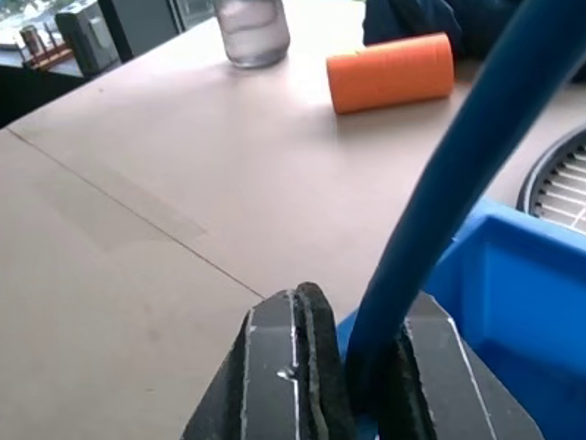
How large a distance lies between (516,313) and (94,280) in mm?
280

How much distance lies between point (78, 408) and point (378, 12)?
42.6 centimetres

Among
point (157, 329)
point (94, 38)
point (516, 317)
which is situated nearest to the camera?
point (516, 317)

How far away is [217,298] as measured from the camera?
0.362m

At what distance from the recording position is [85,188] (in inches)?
20.32

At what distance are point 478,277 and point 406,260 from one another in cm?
21.2

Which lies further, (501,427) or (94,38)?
(94,38)

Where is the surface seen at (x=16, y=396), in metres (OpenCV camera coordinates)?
(-0.163, 0.105, 0.332)

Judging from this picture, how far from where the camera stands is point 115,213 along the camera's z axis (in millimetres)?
469

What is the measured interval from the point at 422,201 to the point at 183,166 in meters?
0.461

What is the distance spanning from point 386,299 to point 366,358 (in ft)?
0.034

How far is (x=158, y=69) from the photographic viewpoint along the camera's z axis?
2.338ft

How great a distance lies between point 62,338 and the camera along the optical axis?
0.363 meters

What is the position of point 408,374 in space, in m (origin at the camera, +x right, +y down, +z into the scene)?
(0.014, 0.018, 0.069)

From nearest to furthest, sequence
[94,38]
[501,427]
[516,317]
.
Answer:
[501,427]
[516,317]
[94,38]

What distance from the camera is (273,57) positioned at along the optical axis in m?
0.655

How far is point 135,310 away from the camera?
370 millimetres

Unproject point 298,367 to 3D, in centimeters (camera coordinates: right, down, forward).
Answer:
(0.1, 1.8, 7.2)

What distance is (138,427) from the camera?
0.970 feet

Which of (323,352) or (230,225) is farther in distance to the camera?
(230,225)

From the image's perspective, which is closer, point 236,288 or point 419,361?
point 419,361

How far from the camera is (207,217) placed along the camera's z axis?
1.422 ft

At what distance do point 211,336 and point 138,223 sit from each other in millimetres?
149
